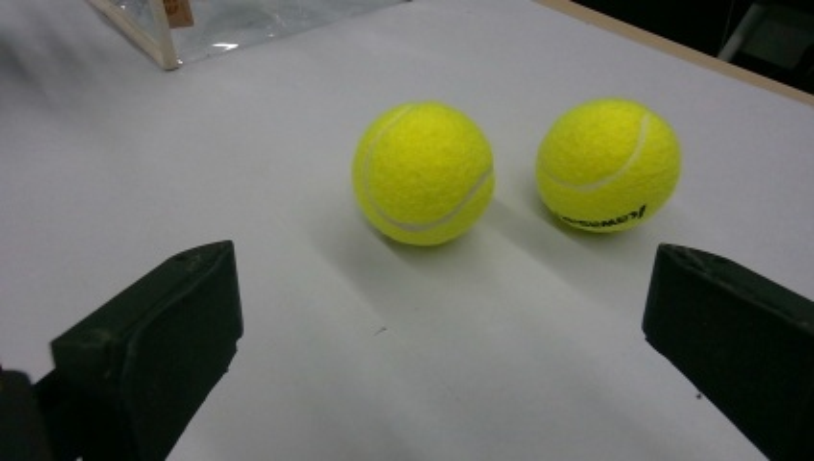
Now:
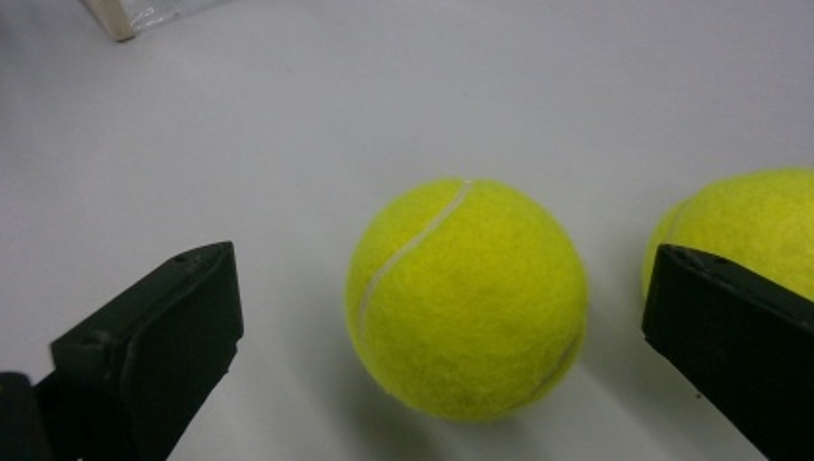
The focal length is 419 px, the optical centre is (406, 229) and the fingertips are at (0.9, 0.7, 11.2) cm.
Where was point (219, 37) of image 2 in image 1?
[242, 68]
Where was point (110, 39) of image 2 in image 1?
[160, 69]
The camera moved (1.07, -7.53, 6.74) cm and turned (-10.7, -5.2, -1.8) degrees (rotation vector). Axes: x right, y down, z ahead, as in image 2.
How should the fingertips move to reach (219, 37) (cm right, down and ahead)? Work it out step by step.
Match in image 1: (242, 68)
Lens distortion: small
Without the rotation = (242, 68) rotated by (10.7, 5.2, 1.8) degrees = (278, -28)
Parallax in y = -28 - 37 = -65 px
Pixels from centre = -28 - 229 = -257 px
Depth = (focal length * move down - pixels from centre * move ahead) / parallax = (419 * (-7.53) - (-257) * 6.74) / (-65) = (-3155.07 - (-1732.18)) / (-65) = -1422.89 / (-65) = 21.9 cm
Right of the camera = (x - centre x) * depth / focal length = (219 - 406) * 21.9 / 419 = -9.8 cm
Down from the camera = (y - centre y) * depth / focal length = (37 - 229) * 21.9 / 419 = -10.0 cm
From the fingertips = (right, down, depth) - fingertips = (-9.8, -10.0, 21.9) - (0.9, 0.7, 11.2) = (-10.7, -10.7, 10.7) cm
Would the fingertips close on that exact spot? no
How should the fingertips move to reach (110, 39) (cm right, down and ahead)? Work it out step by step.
Match in image 1: (160, 69)
Lens distortion: small
Without the rotation = (160, 69) rotated by (10.7, 5.2, 1.8) degrees = (195, -26)
Parallax in x = 195 - 110 = 85 px
Pixels from centre = 195 - 406 = -211 px
Depth = (focal length * move right - pixels from centre * move ahead) / parallax = (419 * 1.07 - (-211) * 6.74) / 85 = (448.33 - (-1422.14)) / 85 = 1870.47 / 85 = 22.0 cm
Right of the camera ~ -15.7 cm
Down from the camera ~ -10.1 cm
From the fingertips = (right, down, depth) - fingertips = (-15.7, -10.1, 22.0) - (0.9, 0.7, 11.2) = (-16.6, -10.8, 10.8) cm
Would the fingertips close on that exact spot? no
